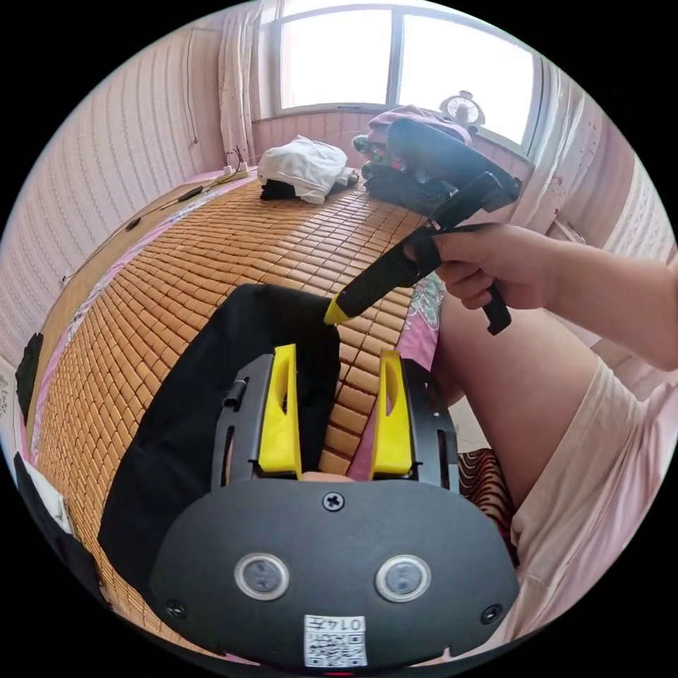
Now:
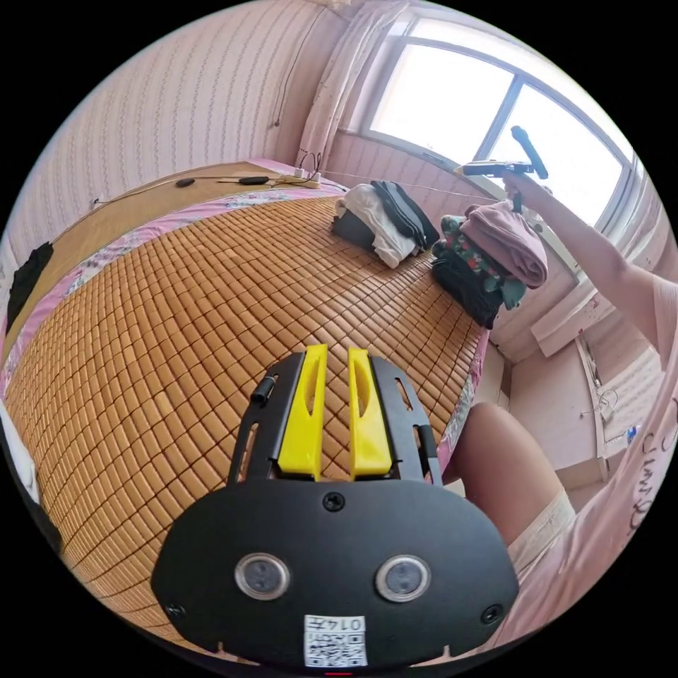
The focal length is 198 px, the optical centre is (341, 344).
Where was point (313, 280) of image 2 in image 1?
[250, 234]
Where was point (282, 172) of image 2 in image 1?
[214, 177]
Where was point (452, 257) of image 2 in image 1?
[377, 170]
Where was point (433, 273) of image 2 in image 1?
[368, 193]
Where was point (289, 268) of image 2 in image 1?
[229, 234]
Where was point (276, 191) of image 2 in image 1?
[212, 193]
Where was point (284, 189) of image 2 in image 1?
[218, 188]
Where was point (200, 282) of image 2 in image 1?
[160, 276]
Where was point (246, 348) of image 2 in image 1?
[200, 299]
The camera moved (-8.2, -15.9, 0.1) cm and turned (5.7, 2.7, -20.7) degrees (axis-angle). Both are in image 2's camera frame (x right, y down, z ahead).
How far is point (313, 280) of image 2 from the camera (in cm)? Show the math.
Same point in image 1: (250, 234)
Lens distortion: too large to triangulate
Depth ≈ 46.2 cm
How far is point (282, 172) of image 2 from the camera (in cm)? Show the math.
Same point in image 1: (214, 177)
Lens distortion: too large to triangulate
Depth ≈ 101.6 cm
